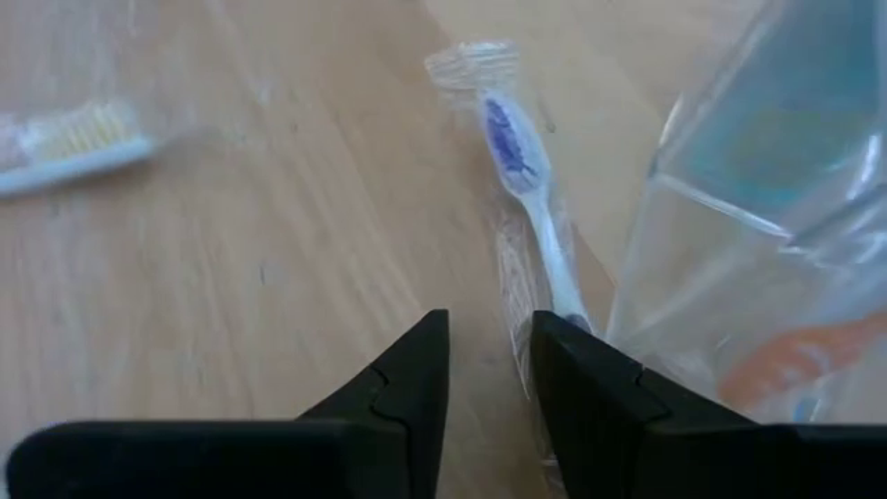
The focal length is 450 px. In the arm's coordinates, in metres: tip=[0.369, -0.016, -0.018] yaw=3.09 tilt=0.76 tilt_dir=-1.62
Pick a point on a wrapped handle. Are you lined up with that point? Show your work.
Wrapped handle: pixel (563, 308)
Spot straight below the gripper: (488, 327)
Gap right in the picture ≈ 0.017 m
Gap up in the picture ≈ 0.002 m
Picture right, in the arm's axes = (cos(yaw), sin(yaw)) = (cos(3.09), sin(3.09)) = (-0.999, 0.052)
Picture up, in the arm's axes = (-sin(yaw), cos(yaw)) = (-0.052, -0.999)
Move = gap right × picture right + gap up × picture up = 0.017 × (-0.999, 0.052) + 0.002 × (-0.052, -0.999) = (-0.017, -0.001) m
Goal = tip + move = (0.369, -0.016) + (-0.017, -0.001) = (0.352, -0.017) m
Distance to move = √((-0.017)² + (-0.001)²) = 0.017 m
Lined up (within 0.02 m)? 0.017 < 0.02, so yes
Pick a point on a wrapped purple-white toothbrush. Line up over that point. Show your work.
Wrapped purple-white toothbrush: pixel (534, 208)
Spot straight below the gripper: (488, 327)
Gap right in the picture ≈ 0.012 m
Gap up in the picture ≈ 0.026 m
Picture right, in the arm's axes = (cos(yaw), sin(yaw)) = (cos(3.09), sin(3.09)) = (-0.999, 0.052)
Picture up, in the arm's axes = (-sin(yaw), cos(yaw)) = (-0.052, -0.999)
Move = gap right × picture right + gap up × picture up = 0.012 × (-0.999, 0.052) + 0.026 × (-0.052, -0.999) = (-0.013, -0.025) m
Goal = tip + move = (0.369, -0.016) + (-0.013, -0.025) = (0.356, -0.041) m
Distance to move = √((-0.013)² + (-0.025)²) = 0.028 m
Lined up already (within 0.02 m)? 0.028 ≥ 0.02, so no
